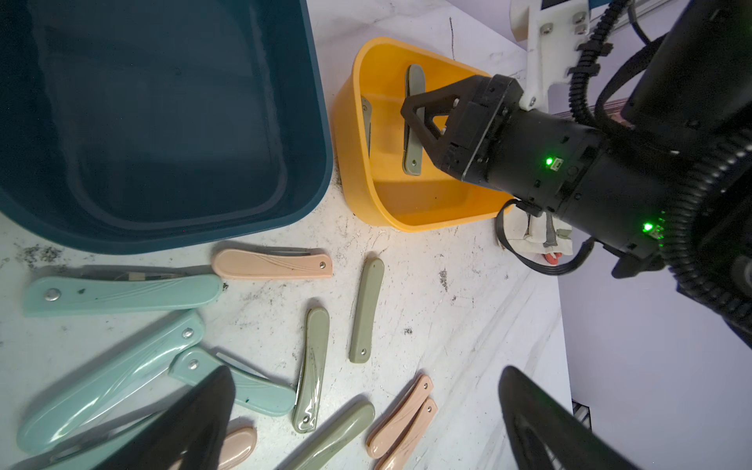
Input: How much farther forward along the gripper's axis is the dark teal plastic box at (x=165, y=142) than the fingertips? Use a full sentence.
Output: The fingertips would draw level with the dark teal plastic box at (x=165, y=142) after a forward move of 13.5 cm.
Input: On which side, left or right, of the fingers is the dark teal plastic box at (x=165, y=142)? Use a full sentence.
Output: With the gripper as reference, the dark teal plastic box at (x=165, y=142) sits to the left.
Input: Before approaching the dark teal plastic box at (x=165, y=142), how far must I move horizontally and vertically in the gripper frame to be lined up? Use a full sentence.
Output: To center the dark teal plastic box at (x=165, y=142) on the tool axis, the gripper moves 14.7 cm left and 5.6 cm up.
